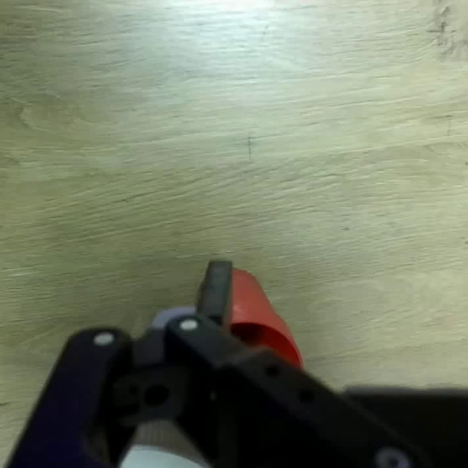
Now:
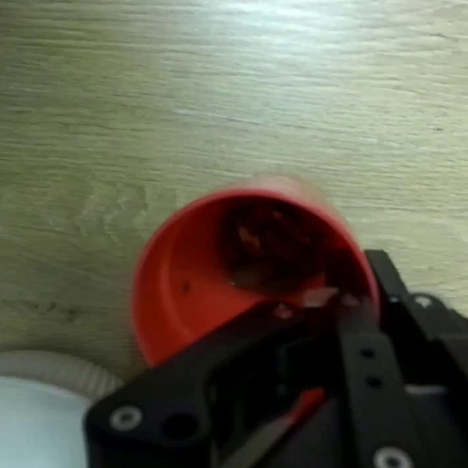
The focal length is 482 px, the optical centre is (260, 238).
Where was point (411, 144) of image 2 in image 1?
[330, 242]
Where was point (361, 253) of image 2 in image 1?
moved
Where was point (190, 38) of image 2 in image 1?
[177, 214]
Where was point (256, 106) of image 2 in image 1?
[227, 243]
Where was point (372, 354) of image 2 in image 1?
on the gripper
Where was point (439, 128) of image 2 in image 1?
[346, 228]
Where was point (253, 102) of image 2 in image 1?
[225, 241]
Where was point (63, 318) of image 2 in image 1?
hidden
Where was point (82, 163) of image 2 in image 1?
[128, 301]
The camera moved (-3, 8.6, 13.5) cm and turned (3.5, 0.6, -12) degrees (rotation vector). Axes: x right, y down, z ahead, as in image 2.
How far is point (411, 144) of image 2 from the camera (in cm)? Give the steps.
In image 1: (330, 242)
Lens distortion: small
Without the rotation = (330, 242) rotated by (-3.5, -0.6, 12) degrees = (320, 285)
Shift in y = 285 − 144 = 141 px
Pixels from centre = 285 − 238 = 47 px
Depth = (focal length × move down − pixels from centre × move ahead) ÷ shift = (482 × 8.6 − 47 × 13.5) ÷ 141 = (4145.2 − 634.5) ÷ 141 = 3510.7 ÷ 141 = 24.9 cm
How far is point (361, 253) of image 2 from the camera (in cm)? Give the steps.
In image 1: it moved, so can't triangulate
Estimated depth ≈ 13.8 cm
